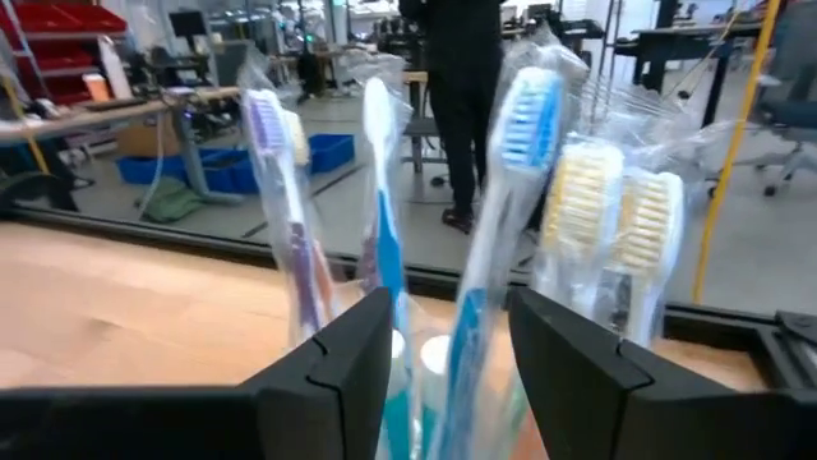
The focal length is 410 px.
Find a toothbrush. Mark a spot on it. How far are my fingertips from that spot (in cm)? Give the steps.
Where the fingertips would meet: pixel (450, 302), depth ≈ 10.9 cm
Toothbrush: pixel (651, 221), depth ≈ 11.7 cm
Forward = object depth - fingertip depth = 11.7 - 10.9 = 0.8 cm
Right of the fingertips ≈ 5.8 cm
Down from the fingertips ≈ -2.1 cm
Total distance = √(forward² + right² + down²) = √(0.8² + 5.8² + (-2.1)²) = 6.2 cm
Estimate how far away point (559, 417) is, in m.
0.078
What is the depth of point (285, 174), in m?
0.203
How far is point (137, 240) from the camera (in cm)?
47.5
